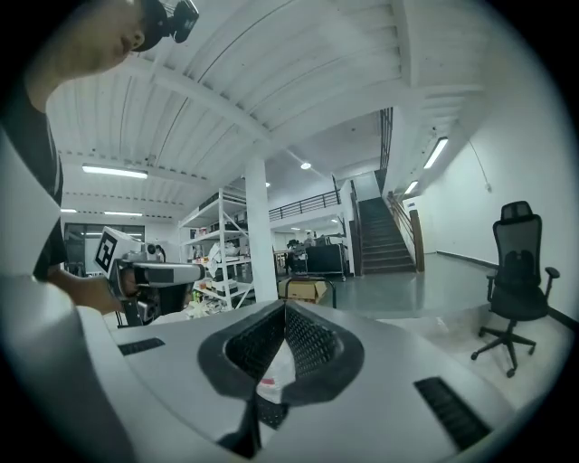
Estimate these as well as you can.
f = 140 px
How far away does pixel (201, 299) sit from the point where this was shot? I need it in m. Estimated at 2.372 m.
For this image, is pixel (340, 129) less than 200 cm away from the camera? No
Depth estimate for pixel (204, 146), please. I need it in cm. Around 179.9 cm.
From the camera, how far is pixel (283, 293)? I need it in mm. Maybe 1998 mm.
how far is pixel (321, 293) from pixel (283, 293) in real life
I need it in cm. Around 57.4 cm.
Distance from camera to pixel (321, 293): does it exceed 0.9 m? Yes
